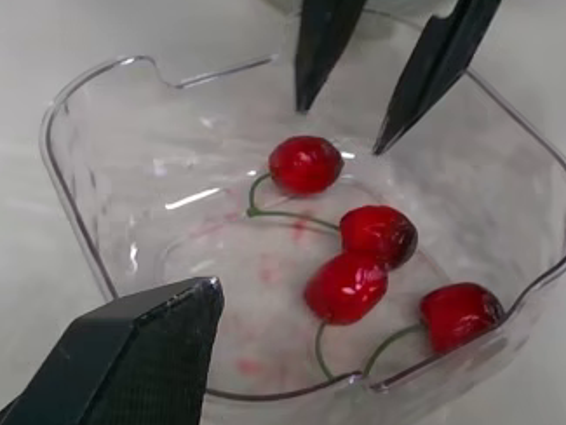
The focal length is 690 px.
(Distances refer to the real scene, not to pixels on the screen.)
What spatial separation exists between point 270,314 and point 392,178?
91 mm

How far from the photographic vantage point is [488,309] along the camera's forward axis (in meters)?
0.253

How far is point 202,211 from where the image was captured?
31.3 cm

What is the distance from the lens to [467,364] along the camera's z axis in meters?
0.256

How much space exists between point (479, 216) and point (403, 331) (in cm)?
7.3

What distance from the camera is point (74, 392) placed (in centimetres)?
6.7

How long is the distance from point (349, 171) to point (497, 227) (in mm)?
73

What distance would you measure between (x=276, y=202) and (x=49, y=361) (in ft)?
0.805

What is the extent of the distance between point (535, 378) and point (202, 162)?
173mm

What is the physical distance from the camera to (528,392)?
249 mm

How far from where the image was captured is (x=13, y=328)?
0.271 m

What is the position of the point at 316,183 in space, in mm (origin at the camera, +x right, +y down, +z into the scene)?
(16, -12, 309)

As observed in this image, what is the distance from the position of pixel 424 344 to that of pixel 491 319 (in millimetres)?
29

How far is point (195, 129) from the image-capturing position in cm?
33.2

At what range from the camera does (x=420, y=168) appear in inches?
12.95

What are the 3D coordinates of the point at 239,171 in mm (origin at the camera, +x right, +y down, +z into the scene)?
(-18, -18, 327)

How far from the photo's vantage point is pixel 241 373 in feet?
0.857

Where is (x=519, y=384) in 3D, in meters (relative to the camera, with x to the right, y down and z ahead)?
(0.090, 0.065, 0.252)

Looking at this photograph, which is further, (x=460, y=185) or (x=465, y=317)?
(x=460, y=185)
